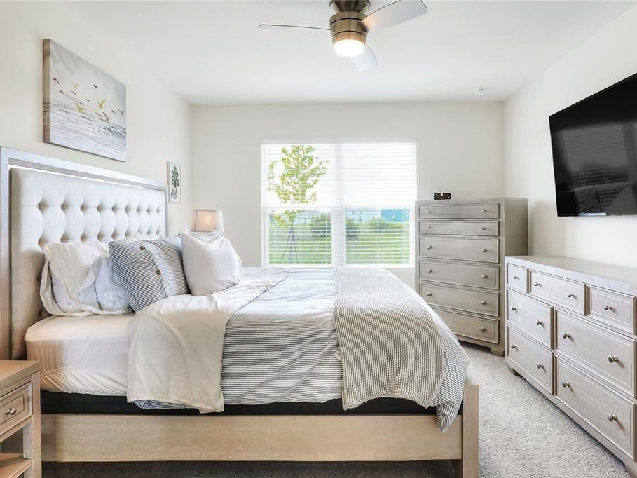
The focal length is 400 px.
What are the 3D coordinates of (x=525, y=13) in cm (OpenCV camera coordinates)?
(129, -141, 248)

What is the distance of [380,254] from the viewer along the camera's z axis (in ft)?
15.0

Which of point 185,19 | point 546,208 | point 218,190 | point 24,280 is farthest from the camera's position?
point 218,190

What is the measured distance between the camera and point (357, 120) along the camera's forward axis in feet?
14.6

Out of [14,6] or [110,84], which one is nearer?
[14,6]

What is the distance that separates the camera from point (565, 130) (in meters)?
2.84

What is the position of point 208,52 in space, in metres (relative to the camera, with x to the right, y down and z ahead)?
(-0.83, -1.41, 3.05)

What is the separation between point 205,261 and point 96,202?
795 millimetres

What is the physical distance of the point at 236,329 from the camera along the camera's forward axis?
1.74 metres

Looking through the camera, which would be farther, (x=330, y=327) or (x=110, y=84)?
(x=110, y=84)

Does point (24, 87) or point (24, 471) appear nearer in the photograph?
point (24, 471)

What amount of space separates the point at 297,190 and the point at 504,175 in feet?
7.56

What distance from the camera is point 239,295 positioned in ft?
7.40

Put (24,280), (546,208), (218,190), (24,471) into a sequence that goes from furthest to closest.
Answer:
(218,190)
(546,208)
(24,280)
(24,471)

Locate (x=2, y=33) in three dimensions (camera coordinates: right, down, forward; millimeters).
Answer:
(-1541, -1004, 1985)

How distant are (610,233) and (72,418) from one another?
3.29 m

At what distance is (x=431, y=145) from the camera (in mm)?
4430

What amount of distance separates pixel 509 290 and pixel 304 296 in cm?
175

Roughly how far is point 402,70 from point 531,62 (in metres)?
1.04

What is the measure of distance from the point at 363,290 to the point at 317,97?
2.60 m

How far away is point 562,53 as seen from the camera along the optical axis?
310 cm

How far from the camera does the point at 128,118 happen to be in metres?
3.15

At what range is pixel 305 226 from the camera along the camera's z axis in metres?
4.58
